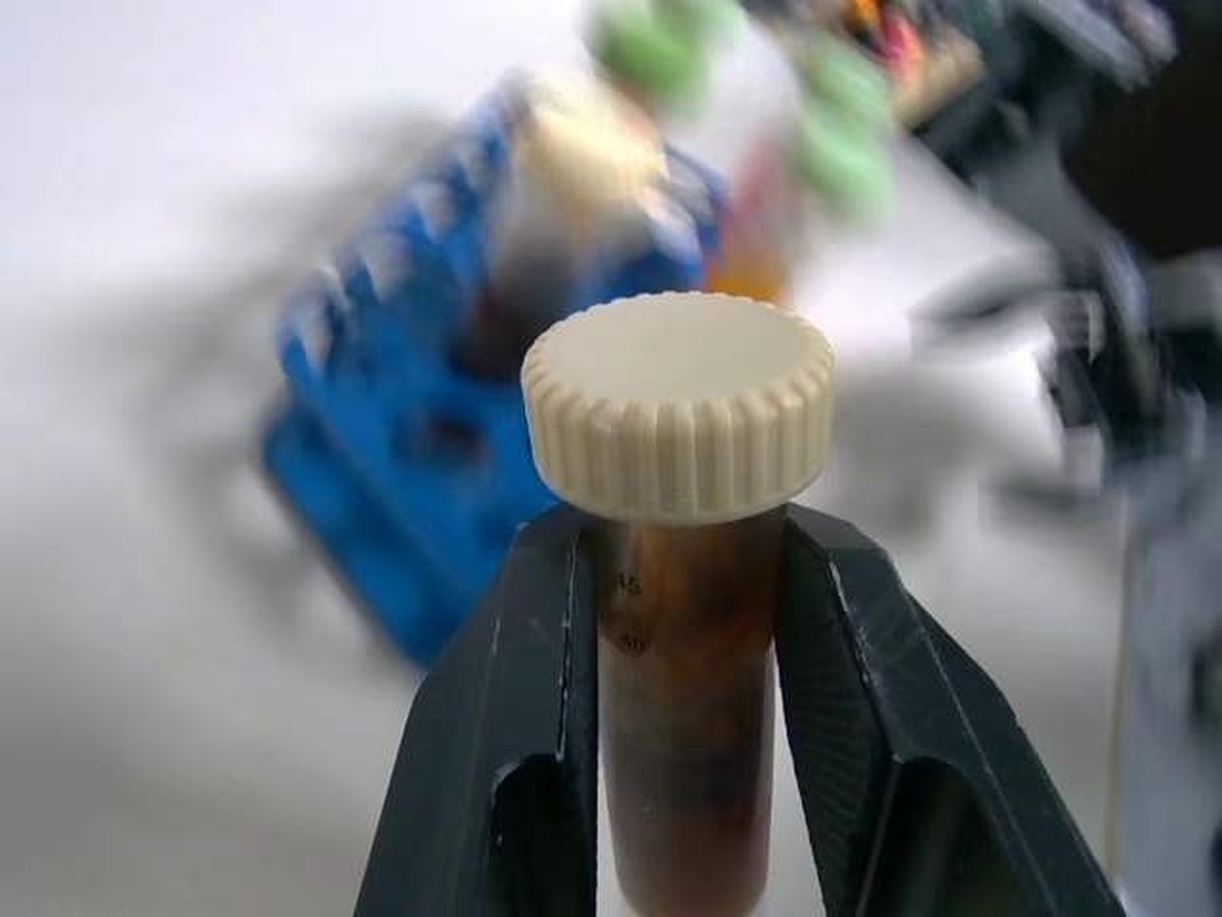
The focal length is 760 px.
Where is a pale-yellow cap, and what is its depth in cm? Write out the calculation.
Pixel: (680, 405)
Opposite edges: (527, 408), (831, 408)
Apparent span = 831 - 527 = 304 px
Physical span ~ 3.0 cm
Distance from the camera = focal length * physical span / apparent span = 760 * 3.0 / 304 = 7.5 cm
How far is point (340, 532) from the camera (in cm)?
20.8
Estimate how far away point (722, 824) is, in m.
0.097
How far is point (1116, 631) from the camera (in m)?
0.351
